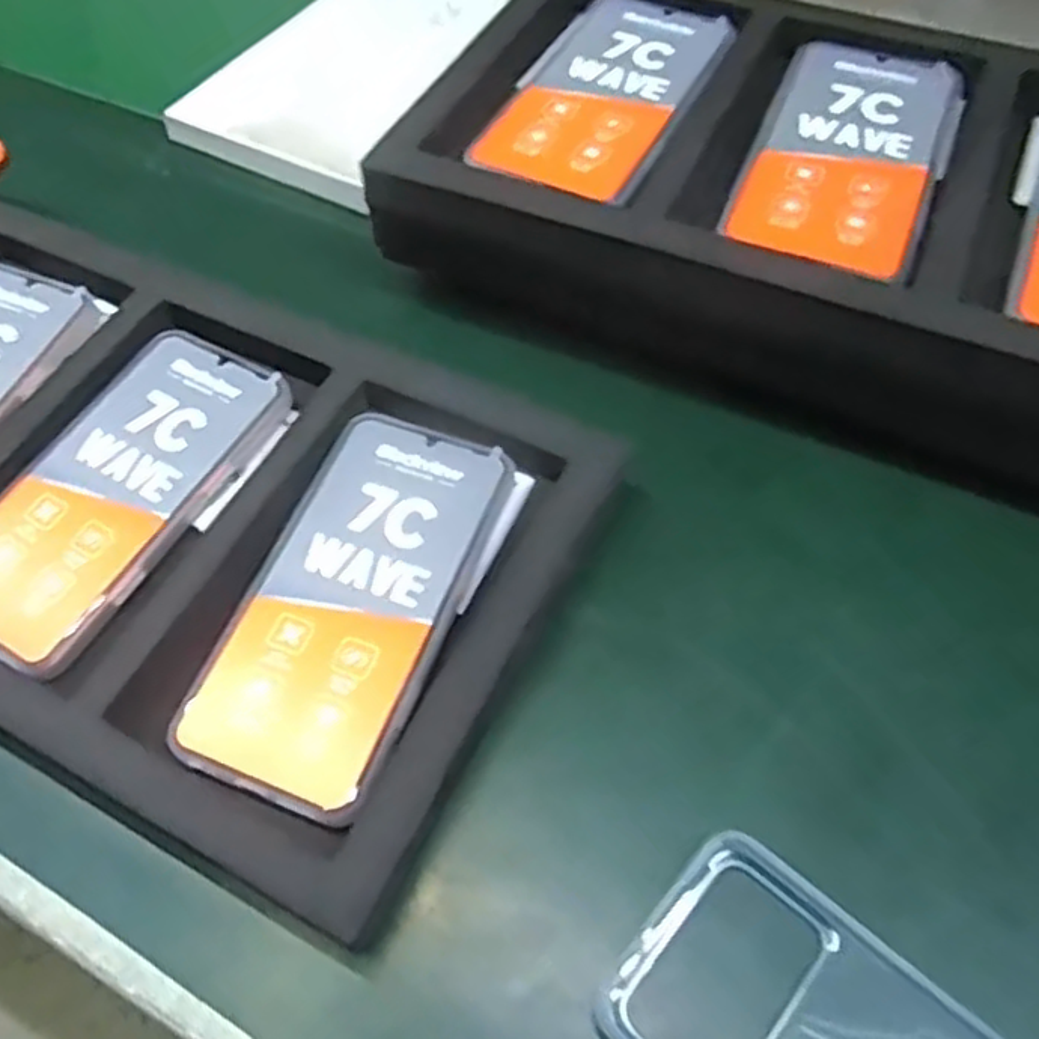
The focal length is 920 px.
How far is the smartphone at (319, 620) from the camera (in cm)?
36.2
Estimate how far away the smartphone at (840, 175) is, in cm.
42.1
